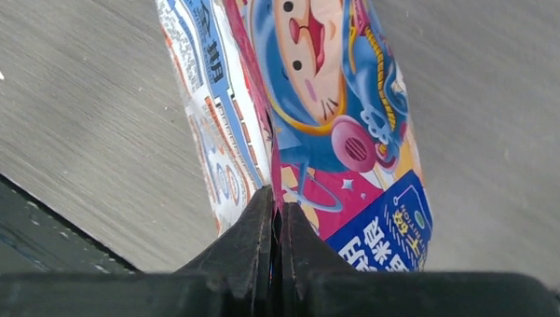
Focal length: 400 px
Compute the depth of pixel (110, 147) in camera coordinates. Report lengths in centimeters. 44.5 cm
closest to cam between pixel (277, 92) and pixel (137, 200)? pixel (277, 92)
For the log: distance between pixel (110, 147) and pixel (277, 92)? Report lengths in centimeters. 34.7 cm
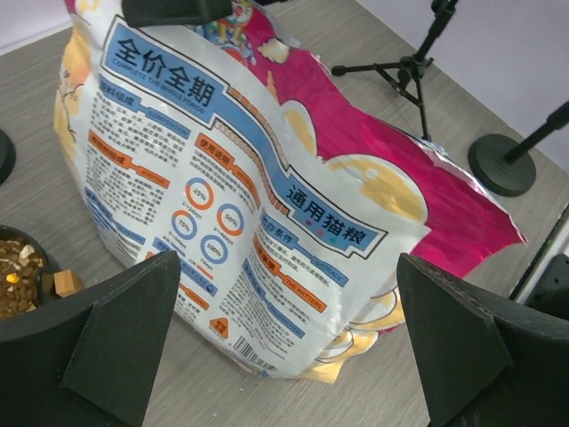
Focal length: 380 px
Compute the depth of pixel (263, 85) in camera coordinates. Report lengths in centimeters. 21.6 cm
closest to cam between pixel (373, 274) and pixel (564, 82)? pixel (373, 274)
For the log: distance between pixel (564, 82) and pixel (458, 124)? Report lengths in centimeters. 17.0 cm
